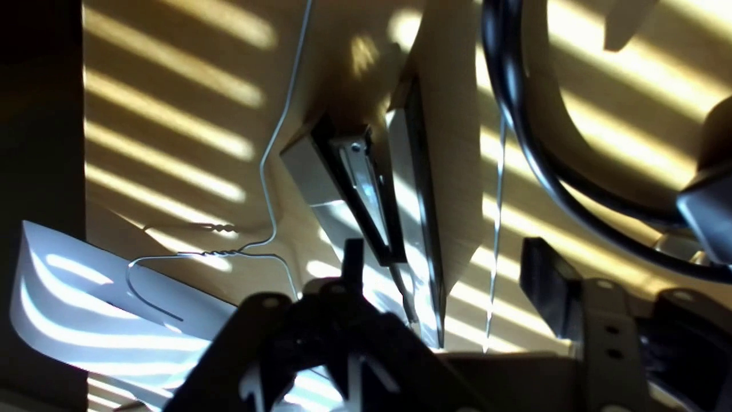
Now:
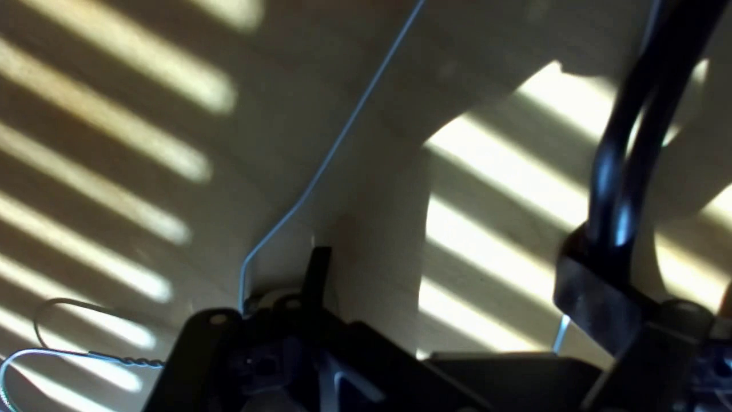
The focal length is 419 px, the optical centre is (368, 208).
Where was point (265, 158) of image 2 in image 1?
[324, 21]
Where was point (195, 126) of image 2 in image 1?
out of view
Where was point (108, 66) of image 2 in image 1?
out of view
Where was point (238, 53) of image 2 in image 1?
out of view
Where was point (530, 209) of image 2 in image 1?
[554, 42]
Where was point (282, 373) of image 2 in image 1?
on the gripper
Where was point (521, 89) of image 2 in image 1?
out of view
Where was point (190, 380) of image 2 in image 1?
on the gripper
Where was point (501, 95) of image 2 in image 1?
out of view
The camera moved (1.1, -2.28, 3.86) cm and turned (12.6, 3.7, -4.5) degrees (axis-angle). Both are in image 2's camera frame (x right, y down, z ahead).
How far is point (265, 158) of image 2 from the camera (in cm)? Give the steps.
Same point in image 1: (324, 21)
Lens distortion: small
Without the rotation = (324, 21) rotated by (-12.6, -3.7, 4.5) degrees = (311, 118)
Disparity in x = 311 - 265 = 46 px
Pixels from centre = 311 - 368 = -57 px
Depth = (focal length · move right - pixels from centre · move ahead) / disparity = (419 · 1.1 - (-57) · 3.86) / 46 = (460.9 - (-220.02)) / 46 = 680.92 / 46 = 14.8 cm
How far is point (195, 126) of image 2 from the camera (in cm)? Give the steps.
Same point in image 1: out of view, so can't triangulate
Estimated depth ≈ 15.0 cm
